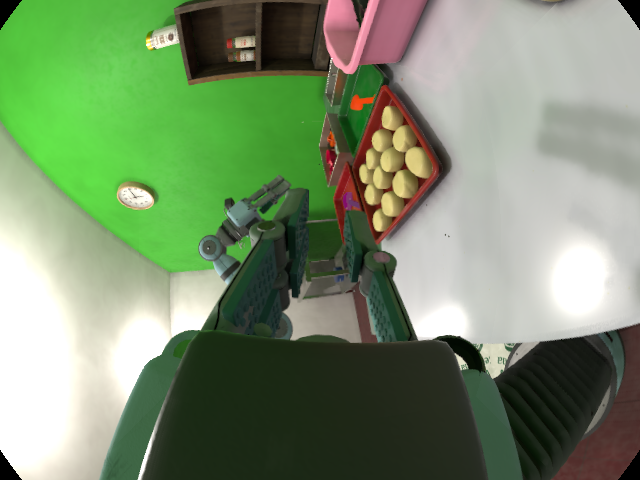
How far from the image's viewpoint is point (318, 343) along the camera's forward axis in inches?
0.90

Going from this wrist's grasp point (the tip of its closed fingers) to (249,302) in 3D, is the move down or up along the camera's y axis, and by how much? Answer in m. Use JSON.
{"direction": "down", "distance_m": 0.021}

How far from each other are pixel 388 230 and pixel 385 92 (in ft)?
0.960

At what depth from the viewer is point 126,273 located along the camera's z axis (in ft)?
5.846

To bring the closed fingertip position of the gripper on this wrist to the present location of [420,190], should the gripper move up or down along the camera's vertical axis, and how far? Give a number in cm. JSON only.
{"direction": "up", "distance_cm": 7.6}

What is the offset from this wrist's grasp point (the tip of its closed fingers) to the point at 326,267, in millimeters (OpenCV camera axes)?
(90, 398, 3170)

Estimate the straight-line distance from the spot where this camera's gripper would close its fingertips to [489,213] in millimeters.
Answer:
238

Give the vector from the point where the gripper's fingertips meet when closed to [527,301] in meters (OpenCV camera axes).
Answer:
(0.233, 0.073, 0.048)

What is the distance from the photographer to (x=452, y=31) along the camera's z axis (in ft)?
0.656

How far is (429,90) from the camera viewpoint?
0.298 meters

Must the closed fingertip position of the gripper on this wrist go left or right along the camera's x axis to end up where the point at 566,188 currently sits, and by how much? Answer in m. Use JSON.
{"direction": "right", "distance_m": 0.233}

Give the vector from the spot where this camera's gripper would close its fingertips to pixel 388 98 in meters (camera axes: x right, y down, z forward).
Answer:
(0.141, -0.296, 0.276)

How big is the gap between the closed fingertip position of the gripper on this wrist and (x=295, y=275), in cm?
3.3

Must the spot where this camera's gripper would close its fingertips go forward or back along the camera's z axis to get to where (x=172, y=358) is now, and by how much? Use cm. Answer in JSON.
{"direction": "back", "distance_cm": 9.4}

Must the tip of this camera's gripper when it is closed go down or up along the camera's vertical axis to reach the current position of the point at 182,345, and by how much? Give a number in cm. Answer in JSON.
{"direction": "down", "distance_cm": 2.7}

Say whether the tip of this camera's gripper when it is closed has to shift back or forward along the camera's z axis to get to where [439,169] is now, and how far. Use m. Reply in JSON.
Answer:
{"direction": "forward", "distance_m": 0.175}

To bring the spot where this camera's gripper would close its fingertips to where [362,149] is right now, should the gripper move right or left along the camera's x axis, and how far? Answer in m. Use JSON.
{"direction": "right", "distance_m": 0.106}

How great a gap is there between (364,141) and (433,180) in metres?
0.277

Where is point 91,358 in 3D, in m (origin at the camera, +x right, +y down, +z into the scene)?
(-1.789, 0.928, 0.986)

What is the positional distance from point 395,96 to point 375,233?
0.311 m
